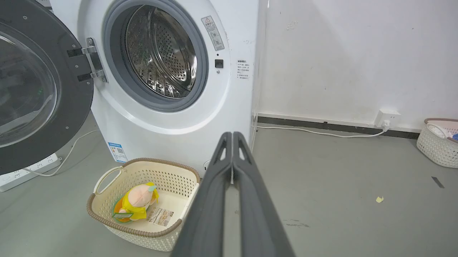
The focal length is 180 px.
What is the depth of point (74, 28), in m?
0.493
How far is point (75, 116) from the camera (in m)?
0.533
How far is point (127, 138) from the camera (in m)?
0.684
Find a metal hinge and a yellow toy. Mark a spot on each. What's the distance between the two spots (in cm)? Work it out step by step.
Metal hinge: pixel (89, 51), depth ~ 52.2 cm
Yellow toy: pixel (140, 197), depth ~ 51.5 cm
Gap across the image ~ 47.2 cm
Depth gap = 52.2 - 51.5 = 0.7 cm
Total distance = sqrt(gap across the image**2 + depth gap**2) = sqrt(47.2**2 + 0.7**2) = 47.2 cm
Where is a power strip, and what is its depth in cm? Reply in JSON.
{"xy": [47, 164], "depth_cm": 78.9}
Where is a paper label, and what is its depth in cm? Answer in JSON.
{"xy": [159, 216], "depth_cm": 59.1}
